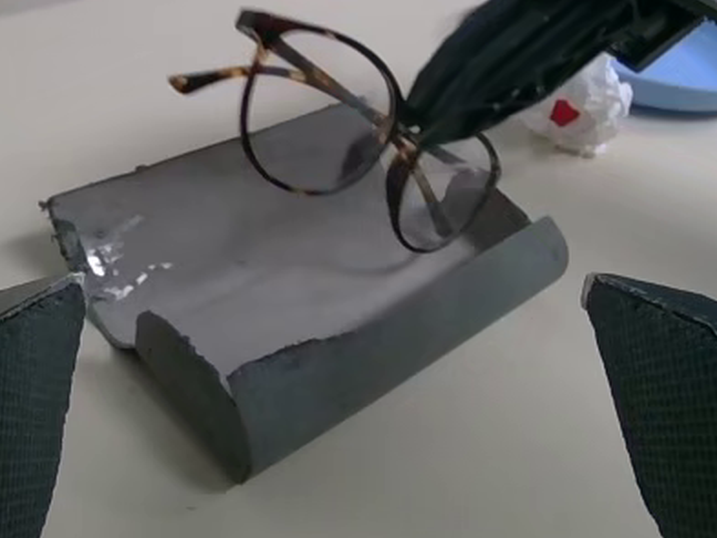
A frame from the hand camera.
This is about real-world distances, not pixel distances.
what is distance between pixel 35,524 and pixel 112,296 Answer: 17.2 cm
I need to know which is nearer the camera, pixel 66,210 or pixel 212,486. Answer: Pixel 212,486
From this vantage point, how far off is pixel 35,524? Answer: 8.0 cm
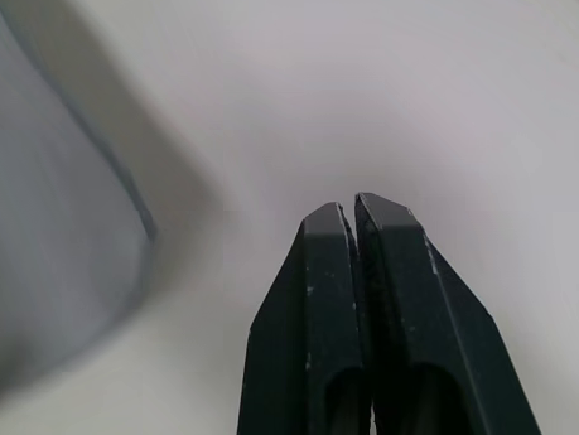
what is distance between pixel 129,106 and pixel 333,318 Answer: 12.9 cm
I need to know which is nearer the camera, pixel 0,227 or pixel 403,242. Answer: Pixel 403,242
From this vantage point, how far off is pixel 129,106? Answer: 16.6 cm
